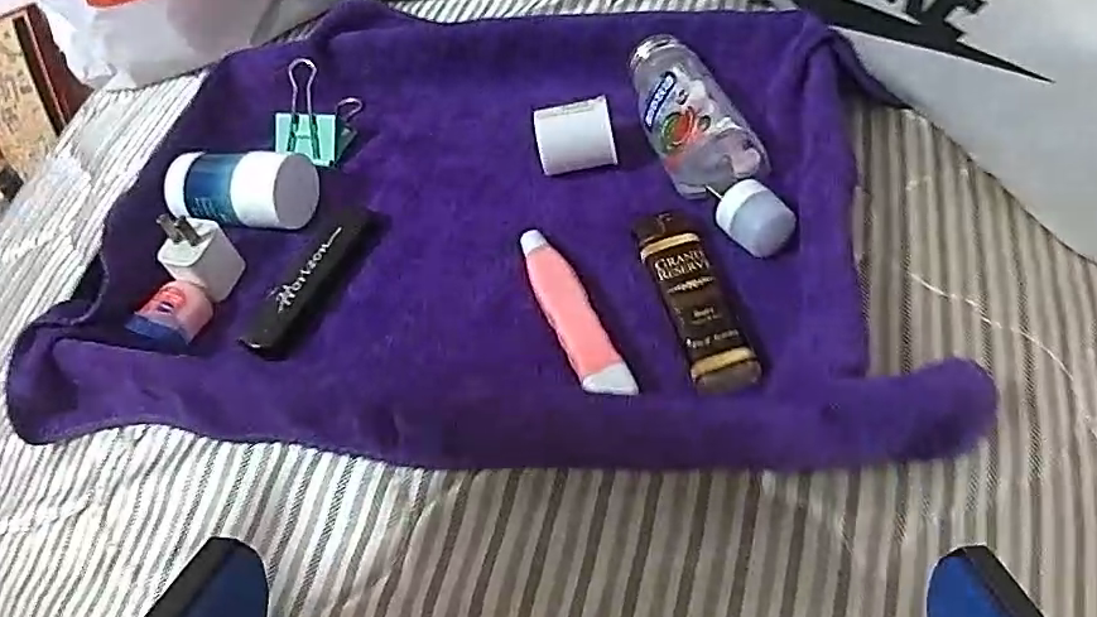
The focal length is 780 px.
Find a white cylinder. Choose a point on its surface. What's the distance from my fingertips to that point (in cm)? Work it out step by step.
Where the fingertips would meet: pixel (605, 537), depth ≈ 12.9 cm
White cylinder: pixel (572, 135), depth ≈ 31.3 cm
Forward = object depth - fingertip depth = 31.3 - 12.9 = 18.4 cm
Right of the fingertips ≈ -1.2 cm
Down from the fingertips ≈ -11.4 cm
Distance = √(forward² + right² + down²) = √(18.4² + (-1.2)² + (-11.4)²) = 21.7 cm
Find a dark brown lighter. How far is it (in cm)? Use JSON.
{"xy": [670, 249], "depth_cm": 28.5}
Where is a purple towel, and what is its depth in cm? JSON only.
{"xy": [446, 346], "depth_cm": 28.9}
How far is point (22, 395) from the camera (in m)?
0.279
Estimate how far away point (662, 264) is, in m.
0.282
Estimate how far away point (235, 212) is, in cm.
32.7
